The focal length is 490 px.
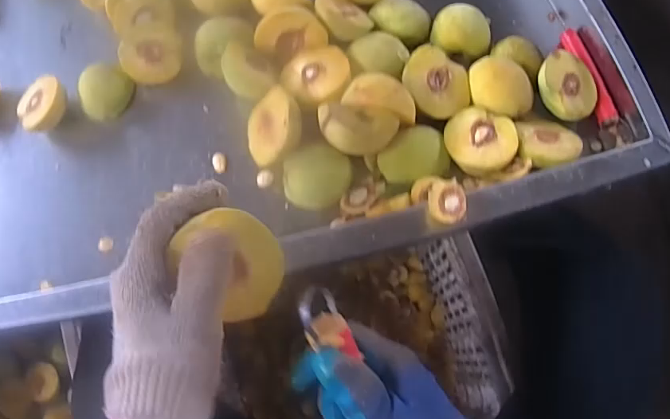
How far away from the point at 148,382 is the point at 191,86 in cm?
31.0

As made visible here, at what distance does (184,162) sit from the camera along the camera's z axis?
43.7 cm

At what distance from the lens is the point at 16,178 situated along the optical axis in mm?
433

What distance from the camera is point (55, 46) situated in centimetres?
49.6

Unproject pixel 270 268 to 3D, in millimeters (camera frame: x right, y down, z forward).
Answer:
(-39, 36, 296)

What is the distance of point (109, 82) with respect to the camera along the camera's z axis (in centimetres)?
43.6

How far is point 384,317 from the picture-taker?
69.5 centimetres

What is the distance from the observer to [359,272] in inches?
27.97

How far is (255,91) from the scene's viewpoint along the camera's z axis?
41.7 centimetres

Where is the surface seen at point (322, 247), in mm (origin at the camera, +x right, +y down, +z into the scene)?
(-9, 28, 356)

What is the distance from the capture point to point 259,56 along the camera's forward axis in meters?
0.432

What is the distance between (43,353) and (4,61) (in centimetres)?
48.6

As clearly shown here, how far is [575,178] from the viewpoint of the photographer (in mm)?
372

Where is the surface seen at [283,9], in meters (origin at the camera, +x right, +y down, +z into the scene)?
(-0.042, -0.182, 0.417)
